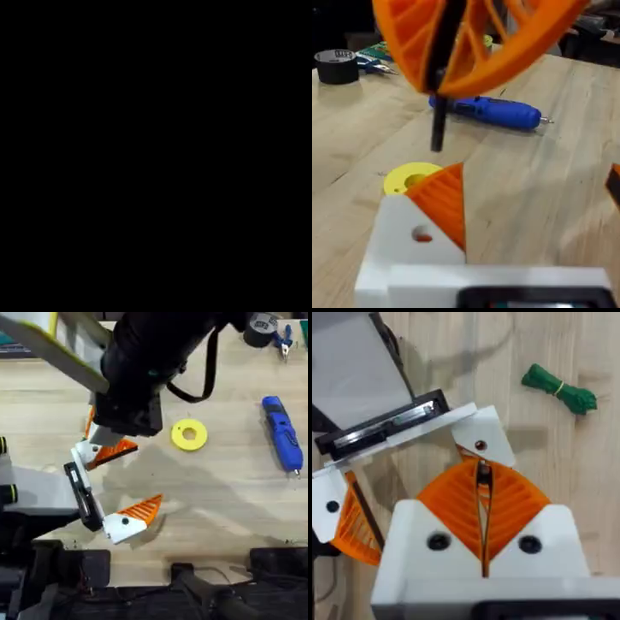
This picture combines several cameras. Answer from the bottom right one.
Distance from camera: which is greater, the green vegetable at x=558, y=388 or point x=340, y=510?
the green vegetable at x=558, y=388

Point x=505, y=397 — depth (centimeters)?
approx. 42.4 centimeters

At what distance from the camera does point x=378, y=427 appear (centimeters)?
approx. 23.7 centimeters

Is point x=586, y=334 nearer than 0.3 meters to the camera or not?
no

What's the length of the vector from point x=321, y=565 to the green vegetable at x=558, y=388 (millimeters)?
approx. 409 millimeters

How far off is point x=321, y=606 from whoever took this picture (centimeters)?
approx. 45.6 centimeters

